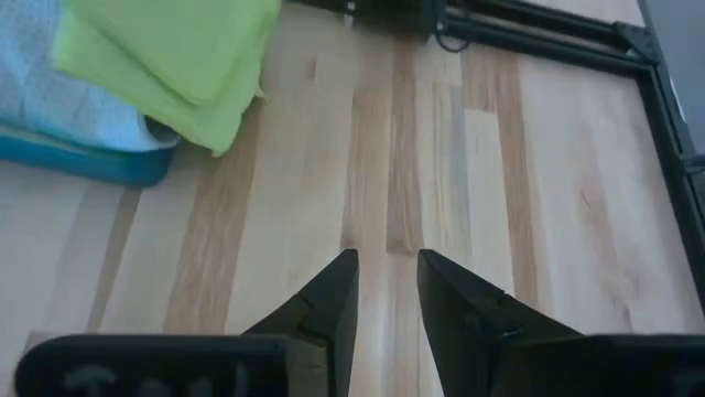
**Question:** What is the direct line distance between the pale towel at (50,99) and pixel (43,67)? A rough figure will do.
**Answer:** 0.02 m.

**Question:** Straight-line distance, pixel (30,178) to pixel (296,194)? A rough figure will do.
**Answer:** 0.22 m.

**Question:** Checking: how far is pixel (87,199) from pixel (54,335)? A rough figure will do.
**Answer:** 0.11 m.

